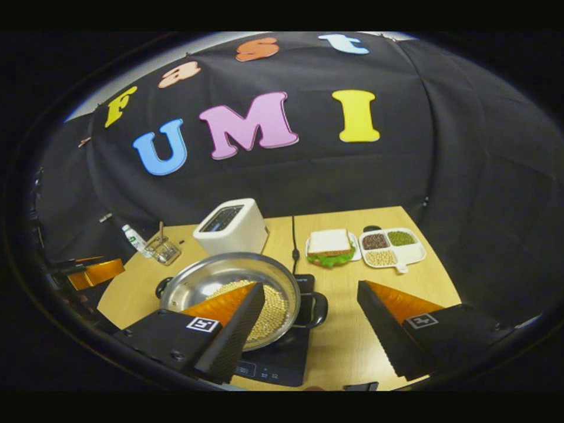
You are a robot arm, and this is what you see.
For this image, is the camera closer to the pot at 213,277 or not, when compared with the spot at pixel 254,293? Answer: Nope.
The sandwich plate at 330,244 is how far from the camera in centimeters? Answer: Around 39.0 cm.
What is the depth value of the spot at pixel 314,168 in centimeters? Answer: Around 67.5 cm.
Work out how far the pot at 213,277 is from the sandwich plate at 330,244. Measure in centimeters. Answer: Around 27.3 cm.
